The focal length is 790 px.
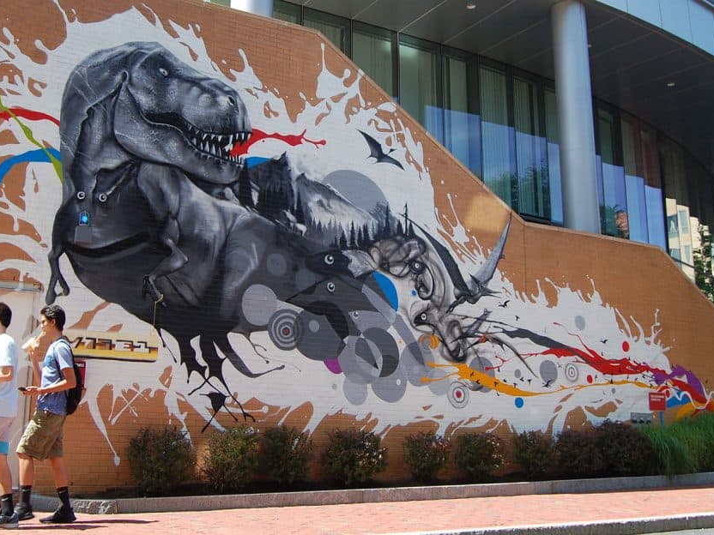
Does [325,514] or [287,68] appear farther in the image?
[287,68]

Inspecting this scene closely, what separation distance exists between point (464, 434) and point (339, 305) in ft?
10.4

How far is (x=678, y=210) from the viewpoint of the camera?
2650cm

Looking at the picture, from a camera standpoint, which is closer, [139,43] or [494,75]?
[139,43]

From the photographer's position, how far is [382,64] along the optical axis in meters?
19.2

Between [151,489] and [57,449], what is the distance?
95.0 inches

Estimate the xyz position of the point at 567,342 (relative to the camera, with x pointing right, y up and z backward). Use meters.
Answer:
(4.02, -1.43, -15.14)

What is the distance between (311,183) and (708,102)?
15.9m

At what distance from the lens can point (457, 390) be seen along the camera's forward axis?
13.6 metres

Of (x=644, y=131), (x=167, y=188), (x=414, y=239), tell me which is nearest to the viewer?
(x=167, y=188)

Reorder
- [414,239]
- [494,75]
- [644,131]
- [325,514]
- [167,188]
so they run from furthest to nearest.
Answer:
[644,131]
[494,75]
[414,239]
[167,188]
[325,514]

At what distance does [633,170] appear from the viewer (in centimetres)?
2457

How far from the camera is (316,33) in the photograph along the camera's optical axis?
13284 mm

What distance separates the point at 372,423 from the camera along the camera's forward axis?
12.5 meters

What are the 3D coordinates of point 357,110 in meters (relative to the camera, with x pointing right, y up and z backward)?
(0.01, 2.70, -13.51)

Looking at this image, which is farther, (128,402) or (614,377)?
(614,377)

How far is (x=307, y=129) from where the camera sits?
42.3ft

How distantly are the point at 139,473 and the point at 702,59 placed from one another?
17959 millimetres

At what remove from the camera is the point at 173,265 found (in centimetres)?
1121

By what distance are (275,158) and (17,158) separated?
3862mm

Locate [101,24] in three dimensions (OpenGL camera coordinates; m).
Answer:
(-3.69, 3.52, -11.30)

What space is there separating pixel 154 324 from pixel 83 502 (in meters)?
2.72

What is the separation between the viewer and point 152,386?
1072 centimetres
